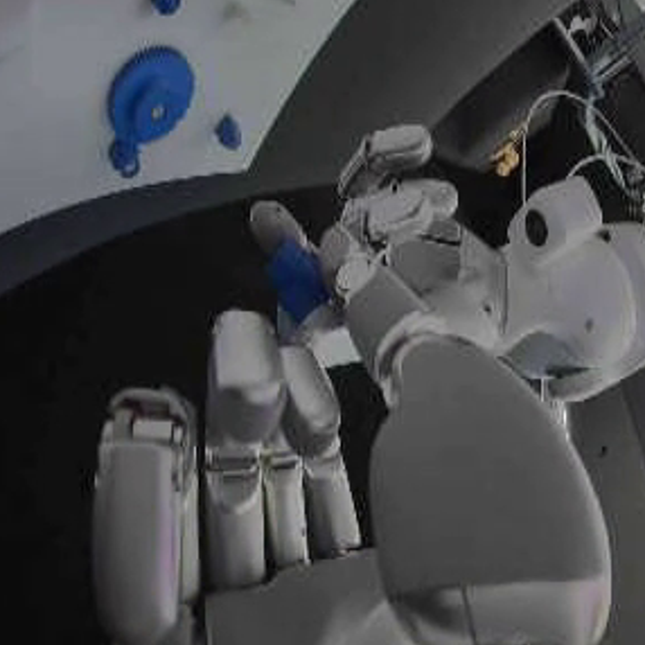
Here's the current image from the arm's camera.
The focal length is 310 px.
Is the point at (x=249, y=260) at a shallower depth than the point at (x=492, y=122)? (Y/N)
Y.
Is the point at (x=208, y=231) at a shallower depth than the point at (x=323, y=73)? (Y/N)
N.
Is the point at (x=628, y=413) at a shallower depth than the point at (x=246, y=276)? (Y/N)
N.
